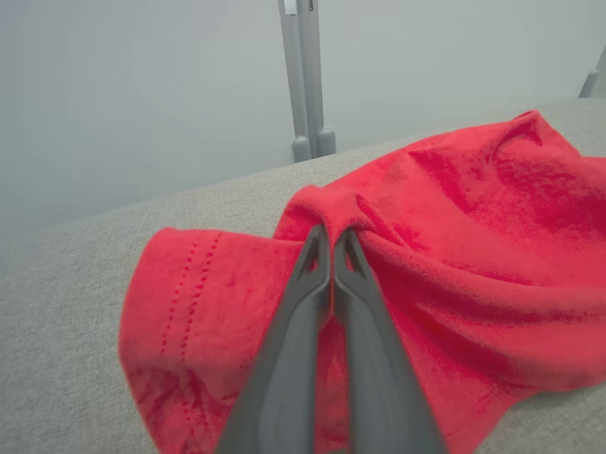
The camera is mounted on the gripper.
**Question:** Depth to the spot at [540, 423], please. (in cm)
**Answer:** ~13.0 centimeters.

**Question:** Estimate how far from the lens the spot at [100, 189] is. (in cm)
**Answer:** ~56.1 centimeters.

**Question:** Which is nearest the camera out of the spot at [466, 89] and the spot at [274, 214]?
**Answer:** The spot at [274, 214].

